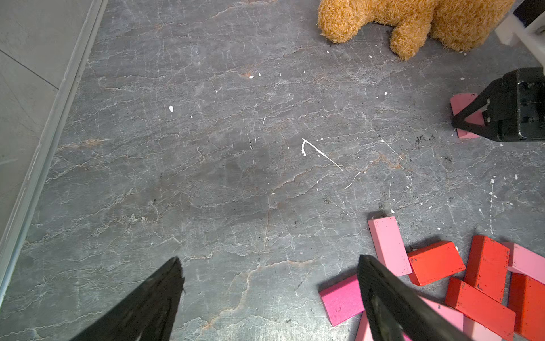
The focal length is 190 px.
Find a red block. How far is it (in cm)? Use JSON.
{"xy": [436, 262], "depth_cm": 21.6}
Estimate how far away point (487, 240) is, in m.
0.224
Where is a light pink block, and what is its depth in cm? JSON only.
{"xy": [392, 257], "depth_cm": 21.5}
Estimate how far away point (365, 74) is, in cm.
30.4
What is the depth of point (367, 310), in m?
0.087
